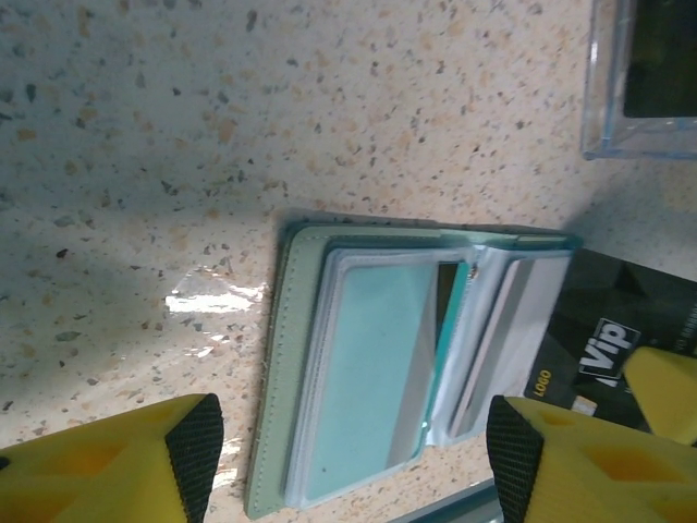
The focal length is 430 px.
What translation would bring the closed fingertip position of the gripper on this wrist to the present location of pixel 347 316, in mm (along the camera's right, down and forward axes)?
(-1, -18, 34)

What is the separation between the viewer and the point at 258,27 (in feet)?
0.311

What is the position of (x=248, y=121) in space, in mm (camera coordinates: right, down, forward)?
(-24, -33, 101)

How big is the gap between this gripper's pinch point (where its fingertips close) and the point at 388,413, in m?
0.065

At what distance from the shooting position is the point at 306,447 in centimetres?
13.7

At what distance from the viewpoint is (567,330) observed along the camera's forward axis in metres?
0.198

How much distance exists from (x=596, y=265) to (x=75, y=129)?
19.7cm

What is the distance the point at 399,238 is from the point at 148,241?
7.4 centimetres

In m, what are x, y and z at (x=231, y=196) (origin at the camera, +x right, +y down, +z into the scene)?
(-0.029, -0.016, 0.105)

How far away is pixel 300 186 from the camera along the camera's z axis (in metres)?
0.115

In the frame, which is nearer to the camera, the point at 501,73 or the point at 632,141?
the point at 501,73

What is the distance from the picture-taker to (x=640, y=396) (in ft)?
0.571

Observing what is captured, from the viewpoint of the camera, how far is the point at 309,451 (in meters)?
0.138

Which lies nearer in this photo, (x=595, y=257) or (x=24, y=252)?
(x=24, y=252)

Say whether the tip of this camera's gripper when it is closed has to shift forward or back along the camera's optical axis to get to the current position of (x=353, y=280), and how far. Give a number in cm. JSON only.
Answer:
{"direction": "forward", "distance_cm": 3.0}

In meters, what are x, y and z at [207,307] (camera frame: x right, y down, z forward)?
(-0.037, 0.012, 0.113)

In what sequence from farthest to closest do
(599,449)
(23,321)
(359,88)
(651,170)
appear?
(651,170) > (359,88) > (23,321) > (599,449)

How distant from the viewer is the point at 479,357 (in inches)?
6.97

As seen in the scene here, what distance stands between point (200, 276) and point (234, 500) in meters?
0.086

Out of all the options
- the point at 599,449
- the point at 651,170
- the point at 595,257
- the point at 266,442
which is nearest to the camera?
the point at 599,449

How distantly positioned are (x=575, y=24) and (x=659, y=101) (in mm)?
51

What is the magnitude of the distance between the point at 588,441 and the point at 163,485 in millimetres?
69

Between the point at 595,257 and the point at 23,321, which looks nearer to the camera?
the point at 23,321

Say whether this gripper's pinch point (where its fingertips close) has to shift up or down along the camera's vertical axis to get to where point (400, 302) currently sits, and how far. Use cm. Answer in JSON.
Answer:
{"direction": "up", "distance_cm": 2.1}

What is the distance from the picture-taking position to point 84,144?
0.085 m

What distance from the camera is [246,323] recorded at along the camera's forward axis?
12.1 cm

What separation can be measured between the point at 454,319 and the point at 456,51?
0.297 feet
